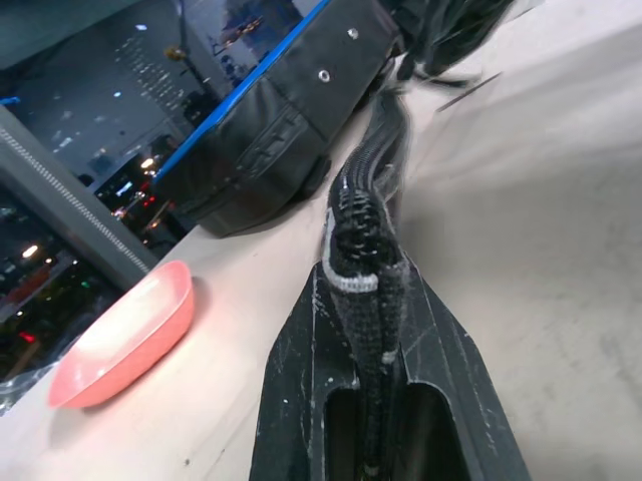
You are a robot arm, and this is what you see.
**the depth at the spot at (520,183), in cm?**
The spot at (520,183) sits about 22.0 centimetres away.

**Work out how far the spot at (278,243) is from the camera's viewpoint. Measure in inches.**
I'd estimate 14.8 inches.

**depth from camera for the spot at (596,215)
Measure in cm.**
The spot at (596,215) sits about 16.9 centimetres away.

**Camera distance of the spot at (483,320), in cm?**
Close to 16.5 centimetres.

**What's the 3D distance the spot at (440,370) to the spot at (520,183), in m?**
Looks like 0.191 metres.

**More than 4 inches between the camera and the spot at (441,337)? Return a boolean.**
False

